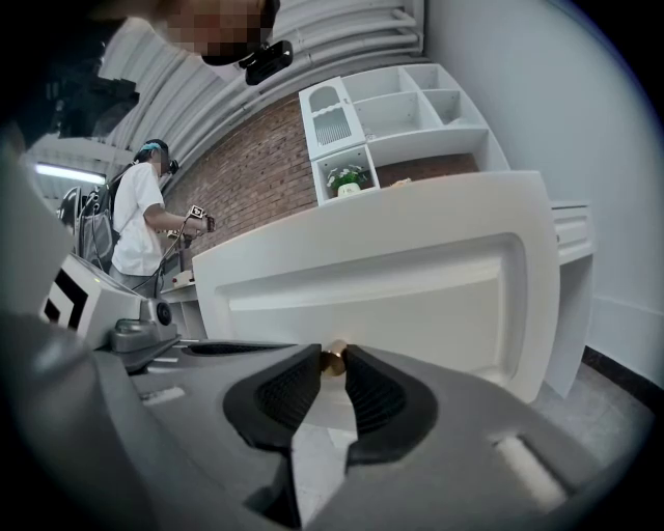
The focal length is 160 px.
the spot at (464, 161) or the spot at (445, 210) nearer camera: spot at (445, 210)
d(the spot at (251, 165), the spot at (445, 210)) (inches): 66.5
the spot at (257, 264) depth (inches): 5.0
